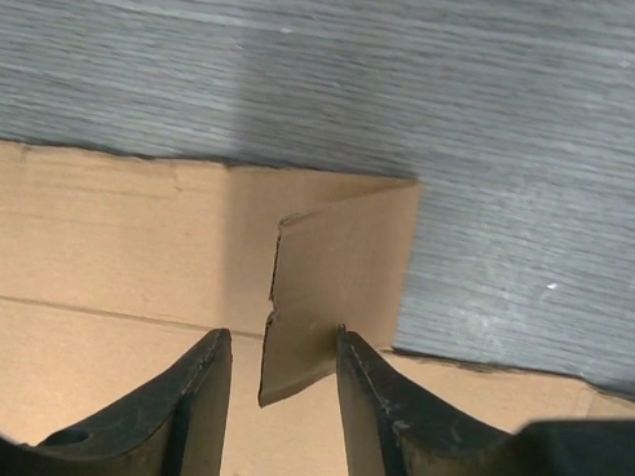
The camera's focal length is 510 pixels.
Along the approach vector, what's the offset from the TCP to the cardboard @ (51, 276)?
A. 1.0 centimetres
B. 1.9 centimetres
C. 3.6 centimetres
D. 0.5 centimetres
C.
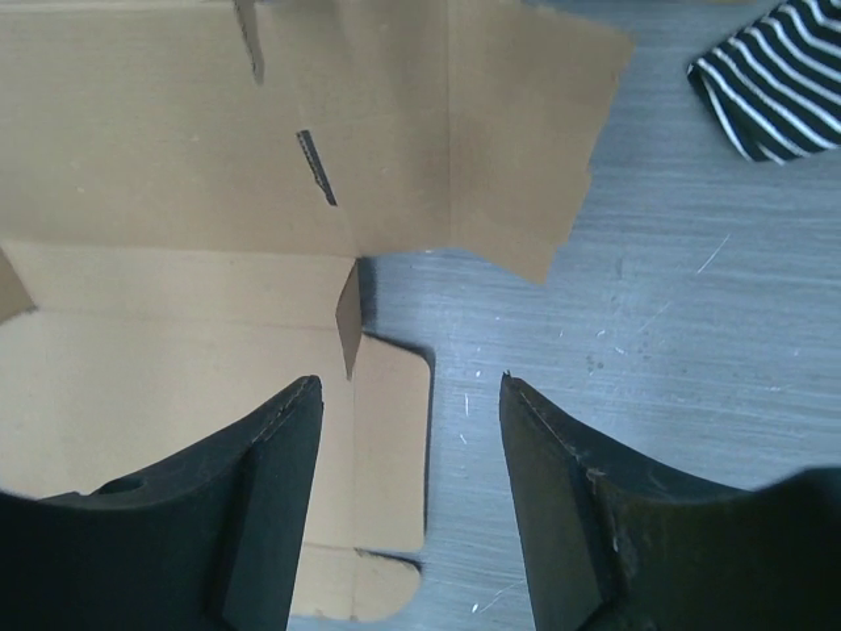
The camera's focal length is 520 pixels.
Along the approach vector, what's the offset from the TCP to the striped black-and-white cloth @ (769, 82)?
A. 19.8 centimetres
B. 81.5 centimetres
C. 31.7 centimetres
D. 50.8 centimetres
A.
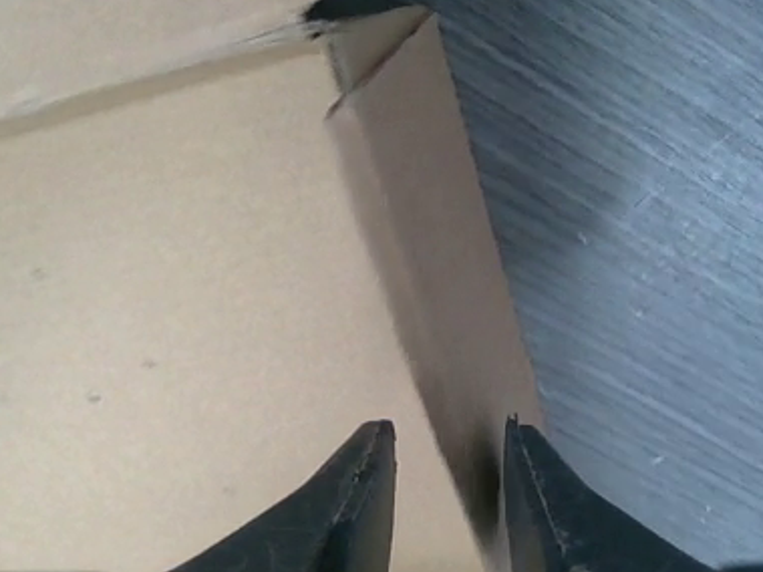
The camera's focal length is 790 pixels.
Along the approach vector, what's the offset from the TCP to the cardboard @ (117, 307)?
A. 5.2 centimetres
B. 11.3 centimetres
A.
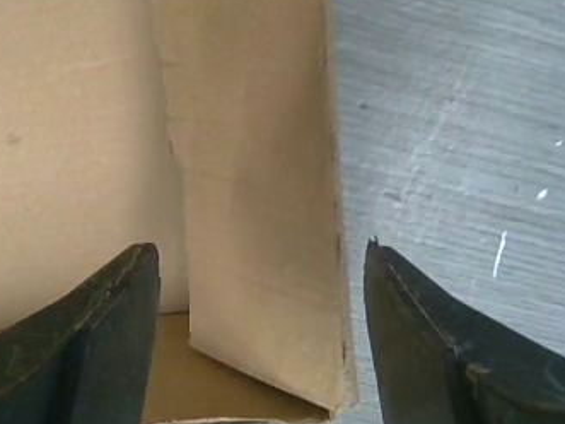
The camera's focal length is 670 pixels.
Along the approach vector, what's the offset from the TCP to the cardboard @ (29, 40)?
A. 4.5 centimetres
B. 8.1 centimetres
B.
